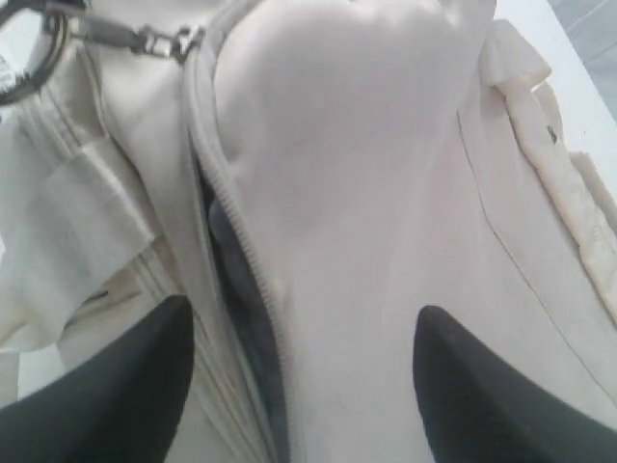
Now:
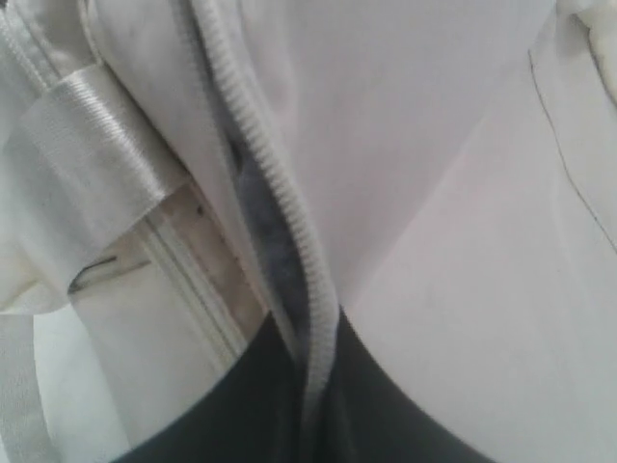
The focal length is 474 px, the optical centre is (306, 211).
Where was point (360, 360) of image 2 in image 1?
on the gripper
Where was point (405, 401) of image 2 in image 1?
on the gripper
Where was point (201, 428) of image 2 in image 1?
on the gripper
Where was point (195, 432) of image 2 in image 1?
on the gripper
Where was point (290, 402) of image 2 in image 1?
on the gripper
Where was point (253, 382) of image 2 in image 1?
on the gripper
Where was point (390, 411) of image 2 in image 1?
on the gripper
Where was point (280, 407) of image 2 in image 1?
on the gripper
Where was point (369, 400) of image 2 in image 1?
on the gripper
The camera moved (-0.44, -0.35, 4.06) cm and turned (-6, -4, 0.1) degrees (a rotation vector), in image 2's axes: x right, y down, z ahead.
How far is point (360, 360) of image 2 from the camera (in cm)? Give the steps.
Match in image 1: it moves with the camera, so can't triangulate
Depth by eye ≈ 8.9 cm
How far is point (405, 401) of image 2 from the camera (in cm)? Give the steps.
Match in image 1: it moves with the camera, so can't triangulate
Depth by eye ≈ 7.7 cm
